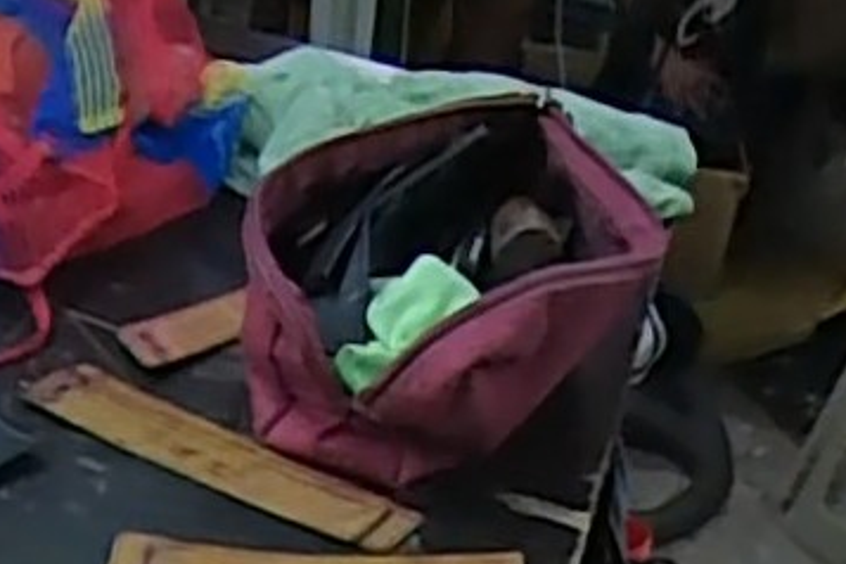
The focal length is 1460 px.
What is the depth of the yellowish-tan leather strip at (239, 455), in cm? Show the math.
Opposite edges: (39, 377), (405, 541)
Real size ≈ 13.1 cm
Size in the image = √((405 - 39)² + (541 - 377)²) = 401 px
Distance = focal length · real size / size in the image = 1460 · 13.1 / 401 = 47.7 cm
